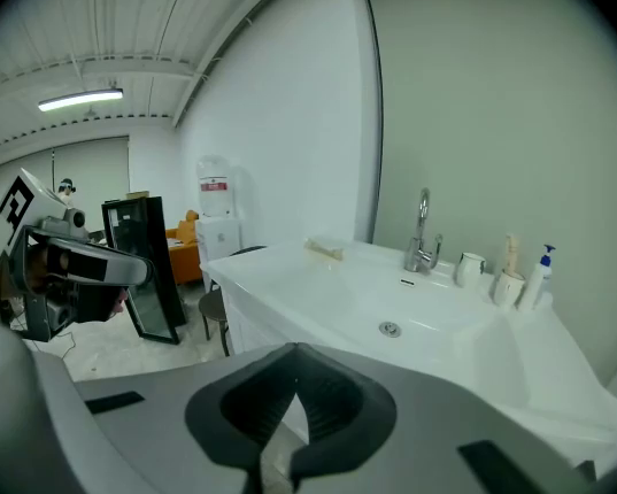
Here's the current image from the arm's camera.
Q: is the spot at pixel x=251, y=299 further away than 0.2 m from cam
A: Yep.
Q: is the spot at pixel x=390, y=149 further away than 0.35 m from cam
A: Yep.
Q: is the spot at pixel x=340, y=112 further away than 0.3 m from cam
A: Yep.
